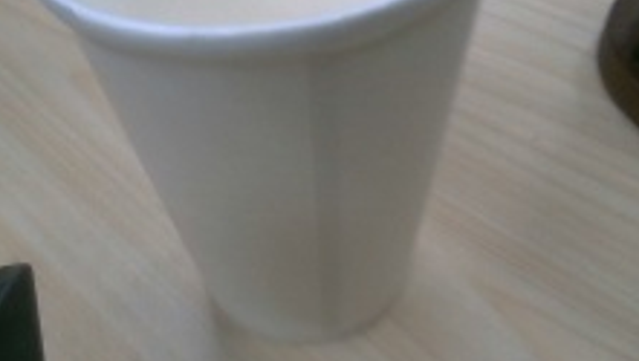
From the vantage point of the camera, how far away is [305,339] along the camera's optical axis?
0.145 metres

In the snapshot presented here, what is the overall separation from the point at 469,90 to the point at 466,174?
3.7 cm

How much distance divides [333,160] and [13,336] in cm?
4.9

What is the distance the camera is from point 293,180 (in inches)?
3.64

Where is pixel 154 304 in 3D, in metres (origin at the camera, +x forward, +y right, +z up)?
(0.155, -0.042, -0.032)

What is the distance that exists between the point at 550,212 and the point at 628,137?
1.53 inches

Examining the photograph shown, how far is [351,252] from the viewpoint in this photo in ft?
0.374

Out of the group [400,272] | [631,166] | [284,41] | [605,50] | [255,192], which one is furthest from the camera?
[605,50]

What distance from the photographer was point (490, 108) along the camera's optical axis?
199 millimetres

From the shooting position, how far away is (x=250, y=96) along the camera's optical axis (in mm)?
79

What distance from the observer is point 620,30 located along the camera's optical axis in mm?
203

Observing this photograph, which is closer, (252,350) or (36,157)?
(252,350)

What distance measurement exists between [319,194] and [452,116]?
0.111m

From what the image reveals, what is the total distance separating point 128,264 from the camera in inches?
6.47

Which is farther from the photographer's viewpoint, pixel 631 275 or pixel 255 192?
pixel 631 275

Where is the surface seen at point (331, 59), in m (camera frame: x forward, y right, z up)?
(0.076, 0.001, 0.014)

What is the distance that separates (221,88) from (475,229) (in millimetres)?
106

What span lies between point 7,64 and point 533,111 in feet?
0.604

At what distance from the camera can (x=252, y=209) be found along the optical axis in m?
0.099

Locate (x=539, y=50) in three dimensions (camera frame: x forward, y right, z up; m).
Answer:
(0.218, 0.073, 0.043)

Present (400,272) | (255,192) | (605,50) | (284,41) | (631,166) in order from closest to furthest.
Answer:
(284,41) < (255,192) < (400,272) < (631,166) < (605,50)

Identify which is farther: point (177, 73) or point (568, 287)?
point (568, 287)

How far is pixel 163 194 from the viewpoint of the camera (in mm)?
114
